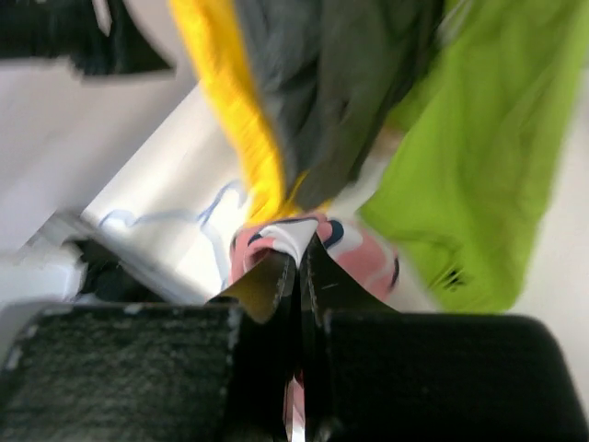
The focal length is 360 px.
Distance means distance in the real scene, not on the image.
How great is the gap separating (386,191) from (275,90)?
0.828 feet

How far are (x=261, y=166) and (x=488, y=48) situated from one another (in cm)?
31.5

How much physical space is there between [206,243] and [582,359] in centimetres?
61.1

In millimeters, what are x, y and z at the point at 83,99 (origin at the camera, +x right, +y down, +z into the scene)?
(-428, -255, 710)

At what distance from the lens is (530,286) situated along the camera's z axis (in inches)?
20.31

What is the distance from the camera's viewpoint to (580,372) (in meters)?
0.447

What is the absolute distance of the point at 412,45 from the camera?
1.569 feet

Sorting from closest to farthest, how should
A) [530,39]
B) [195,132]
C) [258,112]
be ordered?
[530,39] < [258,112] < [195,132]

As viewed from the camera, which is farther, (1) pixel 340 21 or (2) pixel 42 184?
(2) pixel 42 184

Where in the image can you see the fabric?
(363,253)

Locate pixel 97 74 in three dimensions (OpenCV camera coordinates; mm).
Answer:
(-217, -166, 384)

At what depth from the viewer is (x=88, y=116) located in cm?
73.1

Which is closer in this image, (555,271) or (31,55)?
(31,55)

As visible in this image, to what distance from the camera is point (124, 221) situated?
0.770 metres

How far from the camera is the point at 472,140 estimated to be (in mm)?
458

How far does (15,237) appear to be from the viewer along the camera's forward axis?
2.261 feet

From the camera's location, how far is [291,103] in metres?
0.457

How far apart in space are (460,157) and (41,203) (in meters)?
0.775
